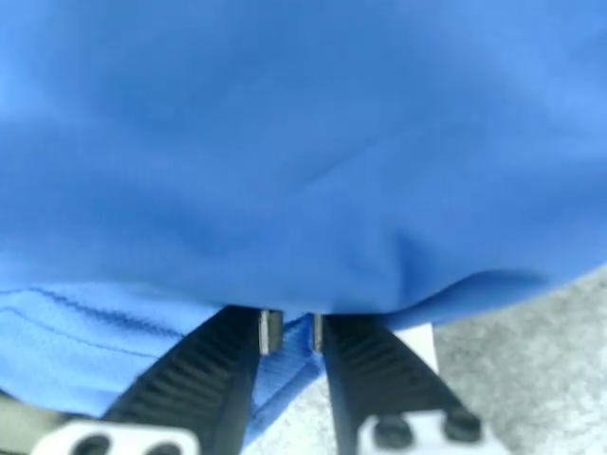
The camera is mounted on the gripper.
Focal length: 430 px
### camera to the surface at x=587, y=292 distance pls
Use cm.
Estimated at 12 cm.

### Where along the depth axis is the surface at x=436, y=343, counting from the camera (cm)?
Its depth is about 13 cm.

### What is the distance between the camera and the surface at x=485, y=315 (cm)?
12 cm from the camera.

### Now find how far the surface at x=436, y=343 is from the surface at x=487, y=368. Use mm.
Looks like 21 mm.

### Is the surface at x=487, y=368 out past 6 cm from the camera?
yes

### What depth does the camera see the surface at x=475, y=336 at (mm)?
I'd say 129 mm.

